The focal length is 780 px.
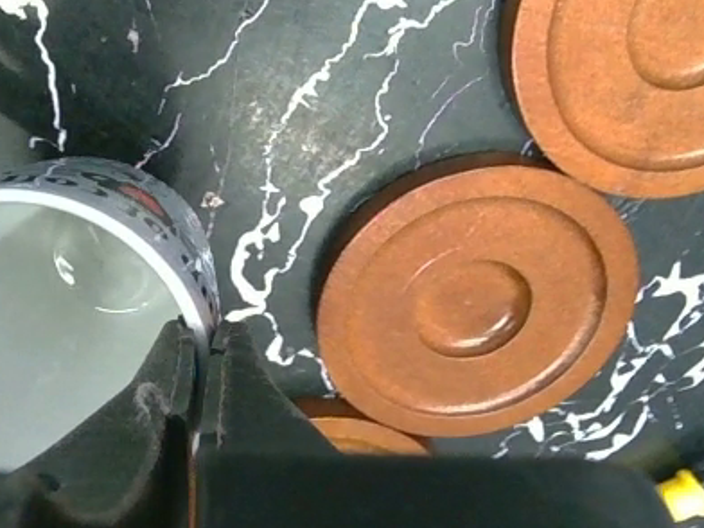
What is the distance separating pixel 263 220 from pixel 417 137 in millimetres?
55

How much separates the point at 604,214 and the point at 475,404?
0.272 ft

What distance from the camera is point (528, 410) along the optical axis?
29.8cm

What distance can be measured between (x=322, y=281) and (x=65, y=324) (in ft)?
0.292

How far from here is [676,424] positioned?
332 mm

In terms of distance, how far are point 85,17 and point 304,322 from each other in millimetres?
125

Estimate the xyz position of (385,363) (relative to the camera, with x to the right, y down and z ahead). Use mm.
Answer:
(11, 35, 277)

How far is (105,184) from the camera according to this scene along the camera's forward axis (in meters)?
0.149

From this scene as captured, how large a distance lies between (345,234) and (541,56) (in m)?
0.078

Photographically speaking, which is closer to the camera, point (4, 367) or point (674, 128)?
point (4, 367)

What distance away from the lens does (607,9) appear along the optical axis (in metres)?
0.227

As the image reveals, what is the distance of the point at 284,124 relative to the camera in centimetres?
23.5

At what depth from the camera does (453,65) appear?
0.235 m

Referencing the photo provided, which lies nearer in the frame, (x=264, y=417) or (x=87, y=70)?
(x=264, y=417)

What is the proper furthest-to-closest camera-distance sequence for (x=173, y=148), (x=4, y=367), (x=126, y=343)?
1. (x=173, y=148)
2. (x=126, y=343)
3. (x=4, y=367)

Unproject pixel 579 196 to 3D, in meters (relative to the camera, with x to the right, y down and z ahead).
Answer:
(0.070, -0.021, 0.254)

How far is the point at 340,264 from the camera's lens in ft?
0.824

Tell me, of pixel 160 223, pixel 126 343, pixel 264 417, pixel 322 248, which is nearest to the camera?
pixel 264 417

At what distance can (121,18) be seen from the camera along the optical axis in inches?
8.22

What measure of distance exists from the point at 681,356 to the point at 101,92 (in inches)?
9.17

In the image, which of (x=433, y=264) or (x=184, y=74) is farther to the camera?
(x=433, y=264)

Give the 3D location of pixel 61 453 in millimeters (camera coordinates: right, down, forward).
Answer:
(-31, 20, 81)

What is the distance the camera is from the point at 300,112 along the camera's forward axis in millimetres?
233
